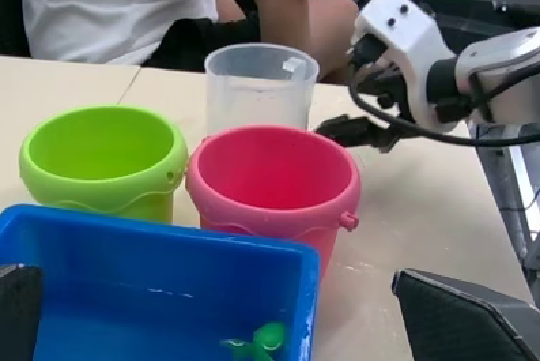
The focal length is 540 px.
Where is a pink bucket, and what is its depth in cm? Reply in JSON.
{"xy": [264, 180], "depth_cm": 42.1}
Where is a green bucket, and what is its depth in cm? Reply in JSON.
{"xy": [113, 160], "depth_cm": 44.9}
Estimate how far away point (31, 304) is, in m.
0.09
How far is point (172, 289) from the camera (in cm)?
35.0
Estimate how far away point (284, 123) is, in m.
0.45
